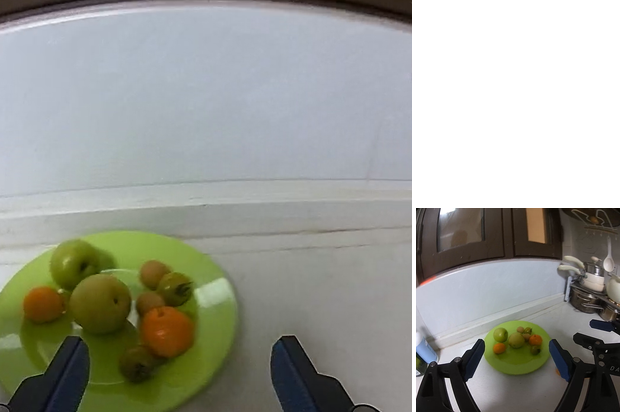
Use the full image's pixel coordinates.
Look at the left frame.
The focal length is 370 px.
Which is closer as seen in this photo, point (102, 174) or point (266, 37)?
point (266, 37)

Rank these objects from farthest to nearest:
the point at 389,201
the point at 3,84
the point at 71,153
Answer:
the point at 389,201 → the point at 71,153 → the point at 3,84

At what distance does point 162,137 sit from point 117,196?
0.084 m

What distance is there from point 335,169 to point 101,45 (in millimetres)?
286

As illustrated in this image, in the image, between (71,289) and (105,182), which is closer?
(71,289)

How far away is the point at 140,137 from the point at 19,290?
196 mm

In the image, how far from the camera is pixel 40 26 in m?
0.292

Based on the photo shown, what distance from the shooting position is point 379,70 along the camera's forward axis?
34.7cm

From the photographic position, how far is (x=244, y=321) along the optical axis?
12.33 inches

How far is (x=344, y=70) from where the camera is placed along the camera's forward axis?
345 mm

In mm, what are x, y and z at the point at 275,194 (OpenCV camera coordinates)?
(78, -13, 406)

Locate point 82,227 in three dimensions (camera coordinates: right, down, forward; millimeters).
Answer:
(-140, 23, 396)

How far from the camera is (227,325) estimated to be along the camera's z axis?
11.18 inches

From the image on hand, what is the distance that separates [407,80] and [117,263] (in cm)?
38.0

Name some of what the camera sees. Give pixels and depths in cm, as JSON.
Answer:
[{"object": "white worktop", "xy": [383, 340], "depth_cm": 28.9}, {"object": "green plate", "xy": [110, 405], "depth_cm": 22.3}]

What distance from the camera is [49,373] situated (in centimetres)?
8.8

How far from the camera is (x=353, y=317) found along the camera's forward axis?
1.034 ft

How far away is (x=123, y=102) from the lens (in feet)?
1.129
